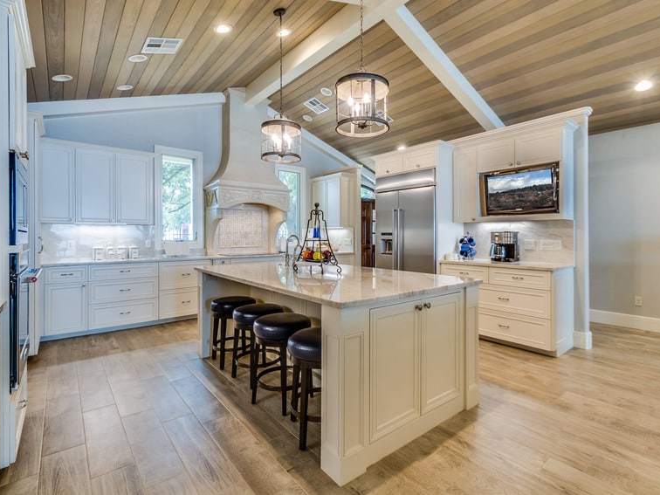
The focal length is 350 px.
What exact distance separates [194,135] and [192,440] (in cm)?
477

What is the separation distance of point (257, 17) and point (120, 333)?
4.02 meters

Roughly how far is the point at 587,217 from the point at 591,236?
1.27m

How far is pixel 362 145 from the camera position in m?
6.89

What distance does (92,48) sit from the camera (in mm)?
3358

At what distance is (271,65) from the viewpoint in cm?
493

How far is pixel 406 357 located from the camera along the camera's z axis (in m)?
2.06

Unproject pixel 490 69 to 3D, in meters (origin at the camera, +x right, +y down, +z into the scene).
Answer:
(1.83, -2.03, 3.98)

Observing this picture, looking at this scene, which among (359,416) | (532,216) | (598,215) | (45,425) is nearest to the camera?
(359,416)

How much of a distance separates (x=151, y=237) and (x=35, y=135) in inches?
75.6

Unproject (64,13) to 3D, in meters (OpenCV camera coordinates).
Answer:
(-2.01, -1.77, 2.77)

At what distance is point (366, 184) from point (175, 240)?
13.9 feet

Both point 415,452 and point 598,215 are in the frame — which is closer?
point 415,452

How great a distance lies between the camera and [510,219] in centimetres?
426

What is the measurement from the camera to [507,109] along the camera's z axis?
4.57m

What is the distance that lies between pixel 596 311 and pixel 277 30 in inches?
215

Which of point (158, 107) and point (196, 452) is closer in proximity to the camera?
point (196, 452)

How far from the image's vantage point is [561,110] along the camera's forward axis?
4.29 meters

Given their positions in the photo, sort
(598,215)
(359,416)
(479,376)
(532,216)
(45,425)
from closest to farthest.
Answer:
(359,416) → (45,425) → (479,376) → (532,216) → (598,215)

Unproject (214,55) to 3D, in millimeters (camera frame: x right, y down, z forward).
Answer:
(-1340, -2236, 4187)

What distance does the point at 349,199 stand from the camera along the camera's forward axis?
6.82 metres

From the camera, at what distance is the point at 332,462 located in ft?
5.90

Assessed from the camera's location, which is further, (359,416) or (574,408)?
(574,408)
